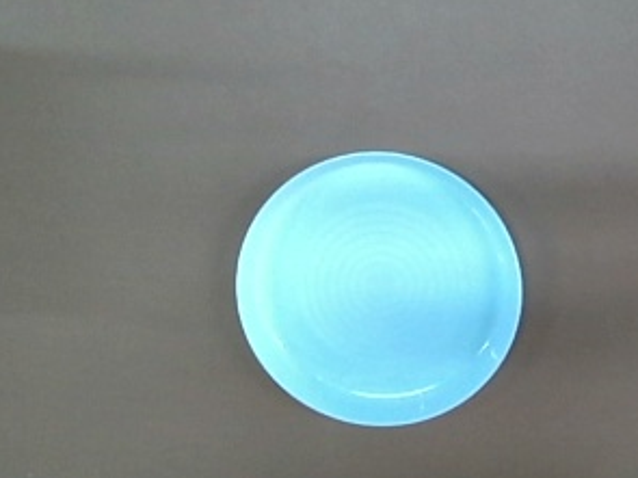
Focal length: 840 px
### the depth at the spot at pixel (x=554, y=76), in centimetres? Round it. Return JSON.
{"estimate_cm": 51}

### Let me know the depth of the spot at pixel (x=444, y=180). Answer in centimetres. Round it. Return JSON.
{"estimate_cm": 53}

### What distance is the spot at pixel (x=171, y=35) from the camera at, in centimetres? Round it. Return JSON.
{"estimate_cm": 55}

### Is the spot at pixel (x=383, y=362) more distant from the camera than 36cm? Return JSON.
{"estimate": true}

